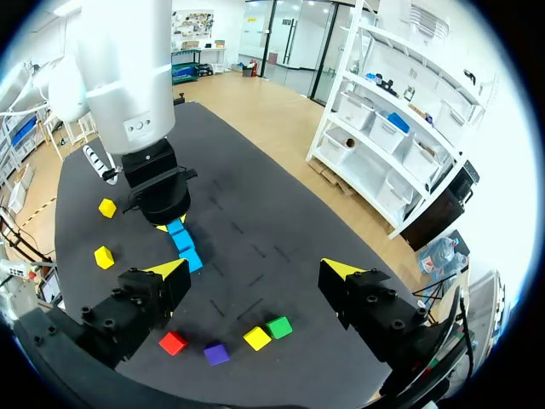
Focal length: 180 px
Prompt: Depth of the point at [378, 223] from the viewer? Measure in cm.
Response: 136.1 cm

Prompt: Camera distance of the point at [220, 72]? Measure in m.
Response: 3.108 m

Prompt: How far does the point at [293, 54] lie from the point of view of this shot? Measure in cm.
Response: 264.6 cm

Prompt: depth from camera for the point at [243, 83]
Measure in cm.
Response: 295.5 cm

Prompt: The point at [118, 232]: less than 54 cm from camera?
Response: yes

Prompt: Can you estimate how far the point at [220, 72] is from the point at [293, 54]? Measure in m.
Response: 1.564 m

